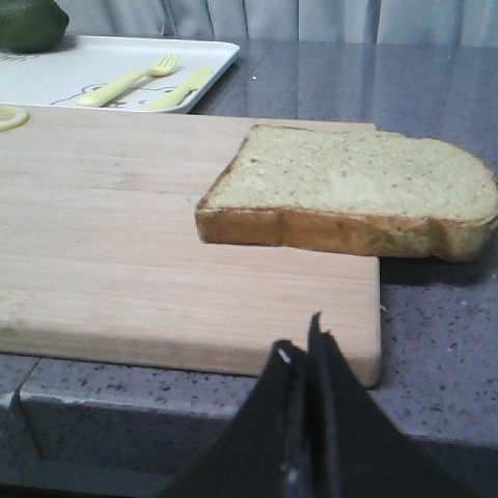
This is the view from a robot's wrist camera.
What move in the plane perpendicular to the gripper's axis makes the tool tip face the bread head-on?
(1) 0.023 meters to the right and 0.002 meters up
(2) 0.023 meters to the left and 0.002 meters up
1
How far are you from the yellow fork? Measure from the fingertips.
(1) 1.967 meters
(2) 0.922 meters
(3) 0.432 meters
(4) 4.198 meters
3
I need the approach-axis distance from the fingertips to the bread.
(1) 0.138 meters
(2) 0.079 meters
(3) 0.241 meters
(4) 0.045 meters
1
